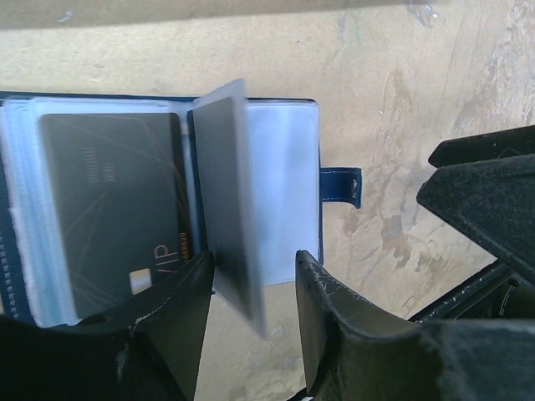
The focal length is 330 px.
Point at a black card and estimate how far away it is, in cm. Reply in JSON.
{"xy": [115, 164], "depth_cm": 13.8}
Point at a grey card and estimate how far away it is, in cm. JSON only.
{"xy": [220, 112], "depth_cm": 13.2}
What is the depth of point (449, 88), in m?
0.266
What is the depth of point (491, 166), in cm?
8.7
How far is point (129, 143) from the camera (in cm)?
13.9
